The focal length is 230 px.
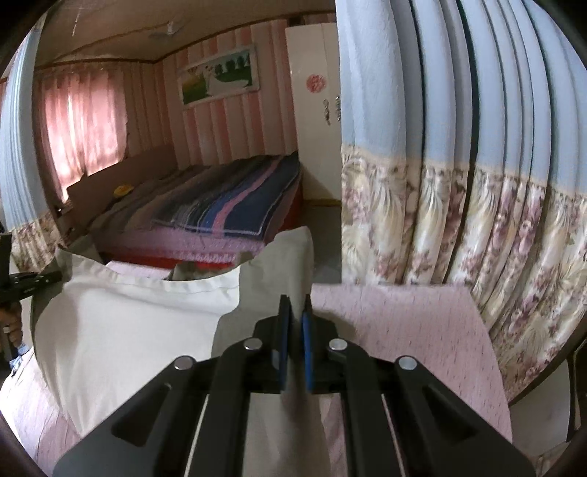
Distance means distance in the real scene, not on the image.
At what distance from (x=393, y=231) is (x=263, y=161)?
2472mm

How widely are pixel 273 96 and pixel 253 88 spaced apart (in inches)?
12.14

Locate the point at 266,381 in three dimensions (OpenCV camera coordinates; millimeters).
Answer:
(-9, 46, 63)

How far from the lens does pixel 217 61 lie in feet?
7.590

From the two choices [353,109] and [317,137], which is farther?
[317,137]

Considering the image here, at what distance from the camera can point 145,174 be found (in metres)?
2.634

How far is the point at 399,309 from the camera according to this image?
33.8 centimetres

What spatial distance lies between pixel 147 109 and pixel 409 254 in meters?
3.883

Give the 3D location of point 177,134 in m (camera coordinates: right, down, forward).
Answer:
(-1.872, -1.716, 2.980)

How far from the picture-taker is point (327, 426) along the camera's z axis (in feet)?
0.641

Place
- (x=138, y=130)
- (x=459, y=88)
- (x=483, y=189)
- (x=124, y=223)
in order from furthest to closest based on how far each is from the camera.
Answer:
(x=138, y=130), (x=124, y=223), (x=483, y=189), (x=459, y=88)

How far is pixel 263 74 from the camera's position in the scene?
2.374 metres

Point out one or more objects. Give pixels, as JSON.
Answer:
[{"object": "garment", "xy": [121, 330]}]

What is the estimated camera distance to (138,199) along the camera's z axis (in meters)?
1.938

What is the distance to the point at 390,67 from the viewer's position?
0.213 m

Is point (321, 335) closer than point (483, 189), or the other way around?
point (321, 335)

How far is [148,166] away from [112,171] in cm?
66.2

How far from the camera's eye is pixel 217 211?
4.469 feet
